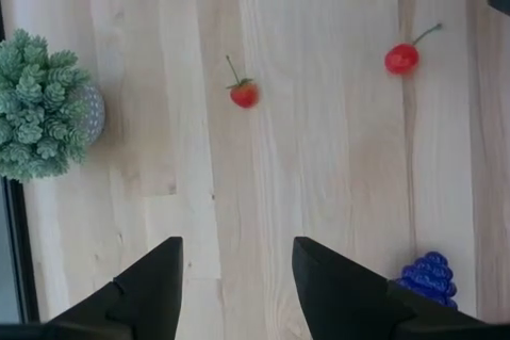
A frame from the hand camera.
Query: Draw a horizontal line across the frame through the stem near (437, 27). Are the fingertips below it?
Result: Yes.
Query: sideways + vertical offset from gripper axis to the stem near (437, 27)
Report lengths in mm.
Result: Shift 179 millimeters right and 90 millimeters up.
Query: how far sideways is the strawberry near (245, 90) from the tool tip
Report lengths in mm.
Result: Roughly 25 millimeters right for the strawberry near (245, 90).
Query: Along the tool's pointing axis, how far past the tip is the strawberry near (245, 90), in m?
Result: 0.264 meters.
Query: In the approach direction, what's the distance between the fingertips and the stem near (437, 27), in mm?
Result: 219 millimeters.
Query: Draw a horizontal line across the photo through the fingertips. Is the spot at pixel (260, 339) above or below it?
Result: In the photo, the spot at pixel (260, 339) is below the fingertips.
